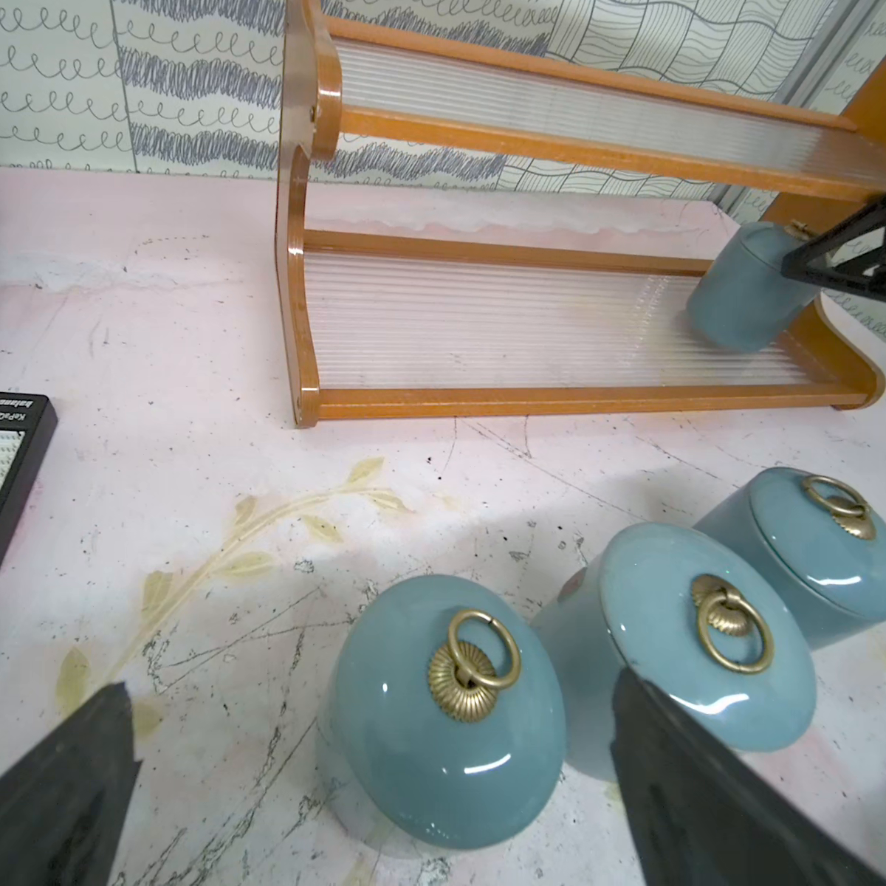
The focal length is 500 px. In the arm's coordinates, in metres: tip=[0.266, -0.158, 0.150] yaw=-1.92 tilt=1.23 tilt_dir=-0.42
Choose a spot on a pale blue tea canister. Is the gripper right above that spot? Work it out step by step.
Pale blue tea canister: at (442, 703)
Going straight down, the gripper lands at: (312, 824)
Offset right in the picture ~ 0.029 m
Offset up in the picture ~ 0.017 m
Picture right, in the arm's axes = (cos(yaw), sin(yaw)) = (cos(-1.92), sin(-1.92)) = (-0.342, -0.940)
Picture up, in the arm's axes = (-sin(yaw), cos(yaw)) = (0.940, -0.342)
Move = offset right * picture right + offset up * picture up = 0.029 * (-0.342, -0.940) + 0.017 * (0.940, -0.342) = (0.006, -0.033) m
Target = tip + move = (0.266, -0.158) + (0.006, -0.033) = (0.272, -0.191) m
Distance to move = sqrt(0.006**2 + (-0.033)**2) = 0.034 m
Lined up (within 0.02 m)? 0.034 >= 0.02, so no
